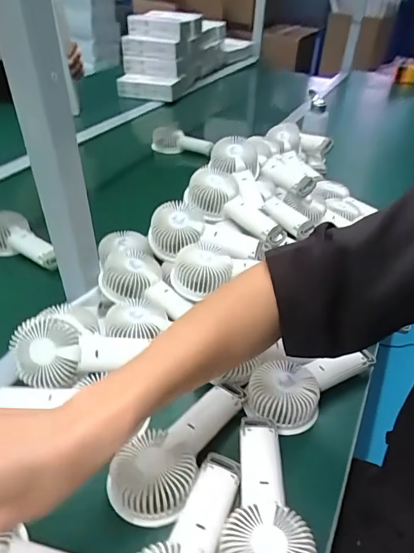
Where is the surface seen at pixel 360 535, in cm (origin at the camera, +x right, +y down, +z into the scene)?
(15.7, 26.2, 35.2)

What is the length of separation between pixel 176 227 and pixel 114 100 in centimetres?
100.0

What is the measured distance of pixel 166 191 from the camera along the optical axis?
42.86 inches

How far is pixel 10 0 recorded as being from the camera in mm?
414

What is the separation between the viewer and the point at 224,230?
628 mm

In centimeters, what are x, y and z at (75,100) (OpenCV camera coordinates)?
(-36.7, -46.7, 129.4)

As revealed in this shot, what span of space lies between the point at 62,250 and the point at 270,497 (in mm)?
426

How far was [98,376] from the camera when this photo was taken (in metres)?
0.449

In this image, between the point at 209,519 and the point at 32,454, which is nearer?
the point at 32,454

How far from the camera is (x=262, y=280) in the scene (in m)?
0.383

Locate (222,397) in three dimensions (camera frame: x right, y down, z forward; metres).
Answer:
(0.018, 0.138, 0.429)

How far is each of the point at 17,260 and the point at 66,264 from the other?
18.6 cm

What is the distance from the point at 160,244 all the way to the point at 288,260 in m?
0.299

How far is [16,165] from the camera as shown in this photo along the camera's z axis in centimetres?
96.9

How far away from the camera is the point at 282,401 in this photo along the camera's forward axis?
42.4 cm

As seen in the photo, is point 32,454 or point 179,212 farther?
point 179,212

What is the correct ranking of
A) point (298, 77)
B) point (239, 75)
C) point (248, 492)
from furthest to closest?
point (298, 77) > point (239, 75) > point (248, 492)

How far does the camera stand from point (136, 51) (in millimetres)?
1496

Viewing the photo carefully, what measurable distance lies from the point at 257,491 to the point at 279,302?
0.576 ft

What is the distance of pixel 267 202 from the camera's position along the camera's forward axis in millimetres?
734

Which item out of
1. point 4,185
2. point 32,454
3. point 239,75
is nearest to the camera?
point 32,454

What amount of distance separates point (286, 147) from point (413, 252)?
2.357 ft

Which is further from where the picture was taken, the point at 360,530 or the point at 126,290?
the point at 126,290
